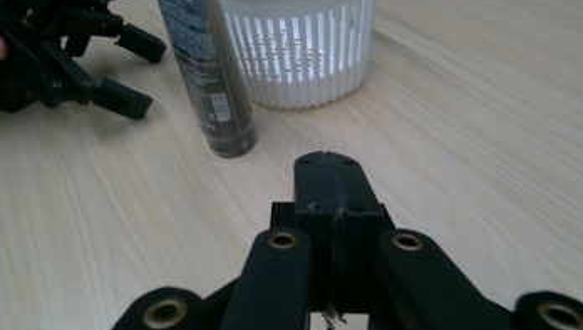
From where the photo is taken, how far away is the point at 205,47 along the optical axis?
0.633 feet

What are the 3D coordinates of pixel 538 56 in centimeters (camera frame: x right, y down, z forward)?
(21.1, -9.3, 30.8)

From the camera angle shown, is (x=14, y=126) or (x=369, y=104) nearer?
(x=369, y=104)

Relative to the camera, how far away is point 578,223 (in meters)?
0.210

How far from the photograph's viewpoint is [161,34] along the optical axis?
0.393 metres

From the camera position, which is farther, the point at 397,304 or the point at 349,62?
the point at 349,62

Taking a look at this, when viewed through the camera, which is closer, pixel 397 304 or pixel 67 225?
pixel 397 304

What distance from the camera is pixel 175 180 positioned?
0.854ft

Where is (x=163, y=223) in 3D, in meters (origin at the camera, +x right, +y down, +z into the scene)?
(-0.084, 0.038, 0.238)

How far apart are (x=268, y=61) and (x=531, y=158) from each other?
0.619 ft

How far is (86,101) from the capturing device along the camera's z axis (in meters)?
0.272

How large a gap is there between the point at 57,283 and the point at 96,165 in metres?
0.094

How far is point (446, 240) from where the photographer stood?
0.211 m

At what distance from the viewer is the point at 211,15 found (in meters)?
0.182

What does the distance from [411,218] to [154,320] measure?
0.192 m

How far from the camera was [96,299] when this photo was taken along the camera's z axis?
0.210 metres

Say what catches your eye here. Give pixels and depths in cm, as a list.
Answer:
- tube (203, 54): 19.6 cm
- basket (310, 29): 23.3 cm

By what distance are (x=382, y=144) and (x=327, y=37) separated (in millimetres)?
84
